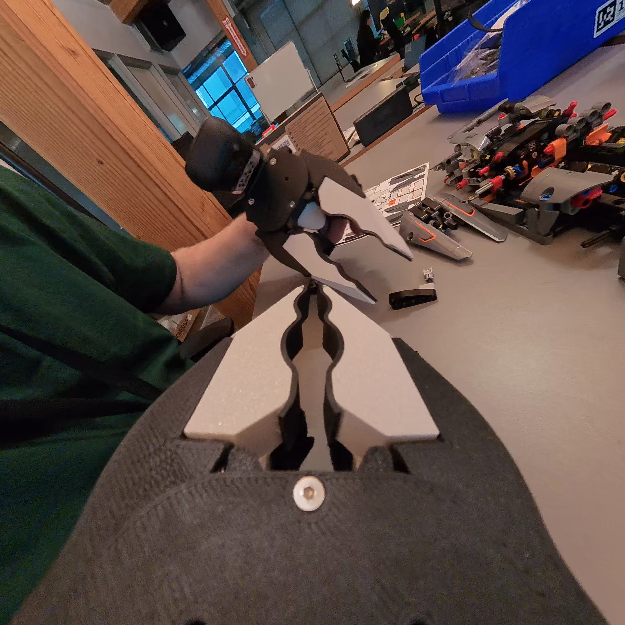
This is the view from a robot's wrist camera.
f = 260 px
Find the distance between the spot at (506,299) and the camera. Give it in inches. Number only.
7.7
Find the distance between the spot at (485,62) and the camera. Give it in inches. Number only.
16.4
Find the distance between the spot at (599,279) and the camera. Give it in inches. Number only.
6.6
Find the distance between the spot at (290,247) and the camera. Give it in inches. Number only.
9.9
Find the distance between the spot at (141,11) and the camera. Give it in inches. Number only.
157.0
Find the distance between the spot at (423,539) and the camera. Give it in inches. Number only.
1.7
